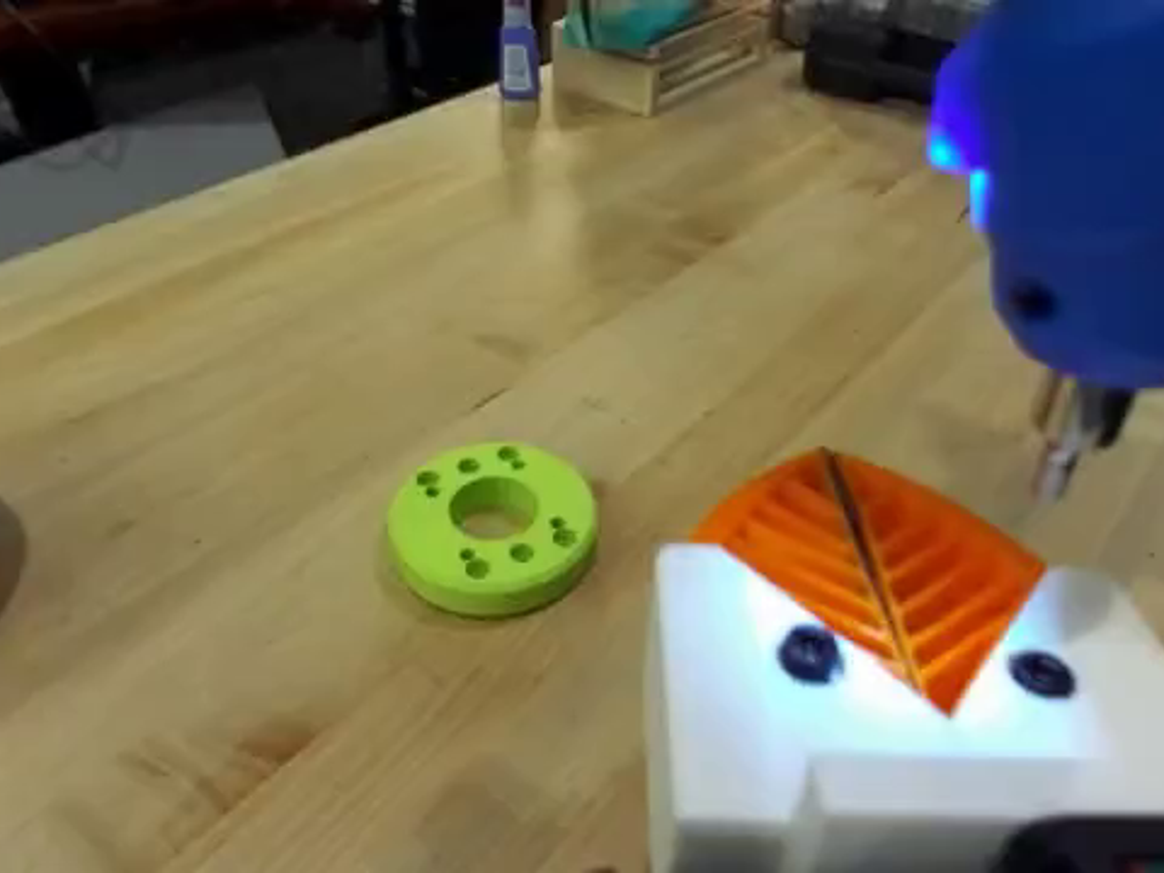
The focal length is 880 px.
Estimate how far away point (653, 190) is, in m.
0.655
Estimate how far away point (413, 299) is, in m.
0.534
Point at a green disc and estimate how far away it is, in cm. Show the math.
Pixel: (493, 517)
Opposite edges: (389, 529), (595, 529)
Size in the image = 595 - 389 = 206 px
Real size ≈ 8.6 cm
Distance from the camera = focal length * real size / size in the image = 880 * 8.6 / 206 = 36.7 cm
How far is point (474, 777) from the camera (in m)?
0.309
